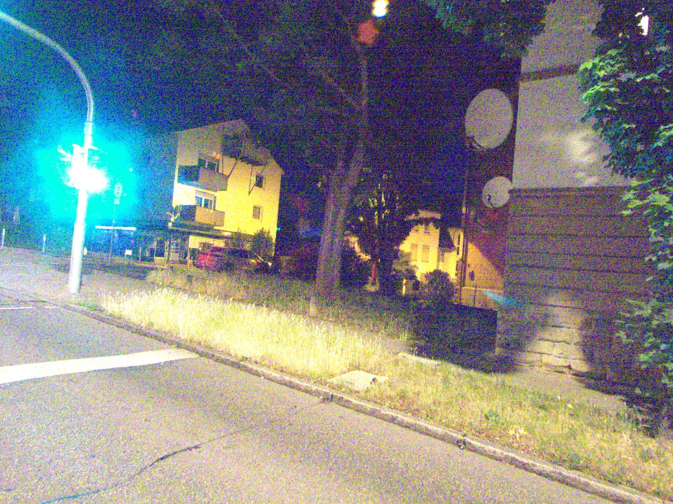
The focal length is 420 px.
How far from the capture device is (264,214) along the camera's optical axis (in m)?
37.4

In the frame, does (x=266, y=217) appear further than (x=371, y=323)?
Yes

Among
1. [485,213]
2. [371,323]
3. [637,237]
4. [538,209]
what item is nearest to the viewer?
[637,237]

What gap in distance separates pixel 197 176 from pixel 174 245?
5519mm

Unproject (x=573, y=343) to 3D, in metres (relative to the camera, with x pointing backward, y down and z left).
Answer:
(-6.44, 1.42, -3.81)

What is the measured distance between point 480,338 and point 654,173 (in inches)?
242

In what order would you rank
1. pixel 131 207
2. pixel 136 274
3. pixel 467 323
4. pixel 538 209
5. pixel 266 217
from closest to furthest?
pixel 538 209
pixel 467 323
pixel 136 274
pixel 131 207
pixel 266 217

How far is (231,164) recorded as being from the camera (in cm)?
3406

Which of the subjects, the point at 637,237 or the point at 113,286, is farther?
the point at 113,286

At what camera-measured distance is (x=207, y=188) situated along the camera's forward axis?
106 feet

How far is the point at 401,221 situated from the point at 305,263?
5753 mm

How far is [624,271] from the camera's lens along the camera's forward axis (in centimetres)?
620

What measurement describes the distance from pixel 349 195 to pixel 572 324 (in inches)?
276

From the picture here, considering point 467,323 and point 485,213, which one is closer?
point 467,323

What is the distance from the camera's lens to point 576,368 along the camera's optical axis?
638 centimetres

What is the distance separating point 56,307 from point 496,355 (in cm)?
812

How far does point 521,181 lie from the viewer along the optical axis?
718cm

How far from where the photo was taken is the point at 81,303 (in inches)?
321

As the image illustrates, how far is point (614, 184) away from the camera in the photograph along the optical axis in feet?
21.0

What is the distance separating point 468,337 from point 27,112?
88.2ft

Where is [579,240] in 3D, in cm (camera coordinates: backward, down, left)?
(-655, -18, -396)

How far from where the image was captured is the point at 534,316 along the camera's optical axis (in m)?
6.80

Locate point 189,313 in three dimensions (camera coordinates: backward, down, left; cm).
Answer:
(-763, 107, 265)
